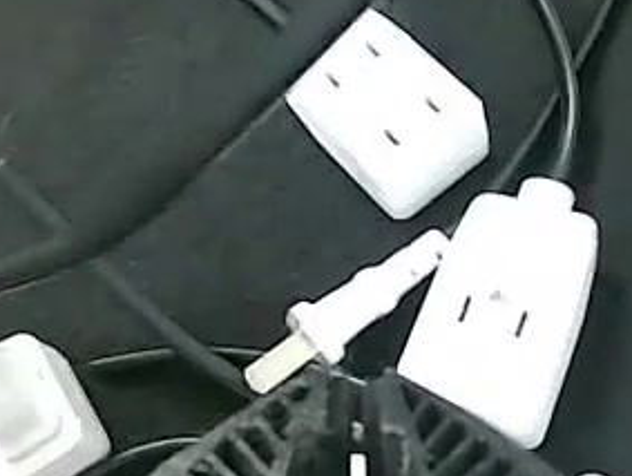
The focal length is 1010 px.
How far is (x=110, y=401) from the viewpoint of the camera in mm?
232

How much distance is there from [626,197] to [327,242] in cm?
6.9

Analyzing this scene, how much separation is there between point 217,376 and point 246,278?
24 millimetres

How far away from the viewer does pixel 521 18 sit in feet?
0.819

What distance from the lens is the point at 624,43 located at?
24.0 cm

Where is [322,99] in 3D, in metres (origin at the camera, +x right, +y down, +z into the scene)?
(0.002, -0.031, 0.231)

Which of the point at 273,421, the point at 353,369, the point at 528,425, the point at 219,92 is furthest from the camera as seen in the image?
the point at 219,92

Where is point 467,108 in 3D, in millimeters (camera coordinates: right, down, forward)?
(33, -28, 221)

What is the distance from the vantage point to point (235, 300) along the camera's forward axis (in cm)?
23.6

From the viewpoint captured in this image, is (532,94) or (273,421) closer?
(273,421)

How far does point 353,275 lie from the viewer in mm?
232

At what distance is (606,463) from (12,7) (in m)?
0.196

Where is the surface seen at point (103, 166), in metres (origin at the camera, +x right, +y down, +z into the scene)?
(-0.052, -0.018, 0.258)

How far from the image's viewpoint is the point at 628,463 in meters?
0.202

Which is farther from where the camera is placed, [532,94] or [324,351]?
[532,94]

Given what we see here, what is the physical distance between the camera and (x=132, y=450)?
8.90 inches

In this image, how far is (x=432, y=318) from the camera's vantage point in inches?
7.97

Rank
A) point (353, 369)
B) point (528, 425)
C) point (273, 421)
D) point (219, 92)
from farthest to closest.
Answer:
point (219, 92), point (353, 369), point (528, 425), point (273, 421)

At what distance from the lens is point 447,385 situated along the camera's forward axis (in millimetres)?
193

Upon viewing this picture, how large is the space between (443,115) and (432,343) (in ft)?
0.173

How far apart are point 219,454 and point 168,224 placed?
0.448 ft

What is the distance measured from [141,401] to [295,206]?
57 millimetres

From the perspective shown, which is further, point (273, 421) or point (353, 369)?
point (353, 369)
